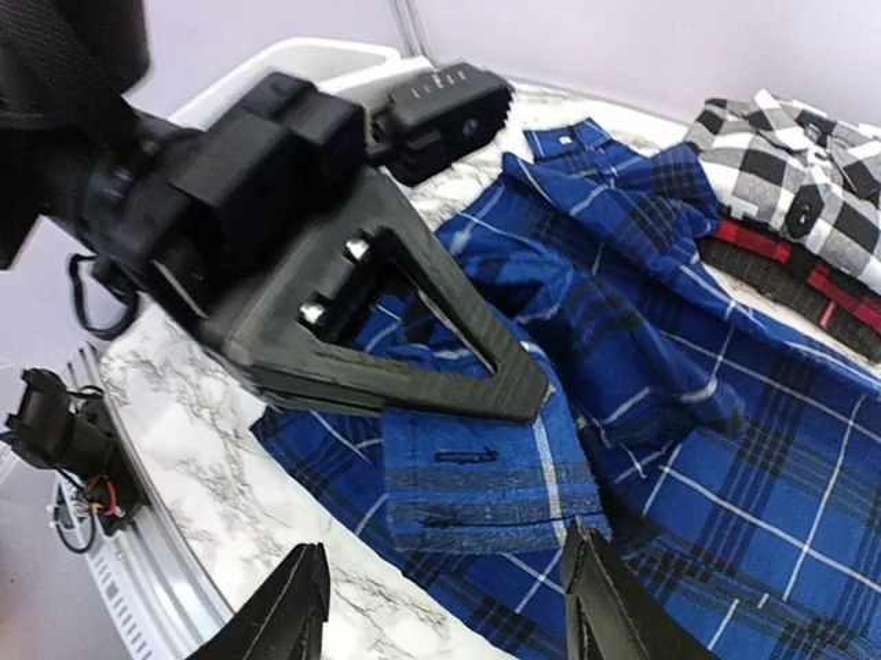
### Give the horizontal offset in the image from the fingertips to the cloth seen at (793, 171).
Right by 28.6 cm.

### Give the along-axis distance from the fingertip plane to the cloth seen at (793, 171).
24.4 cm.

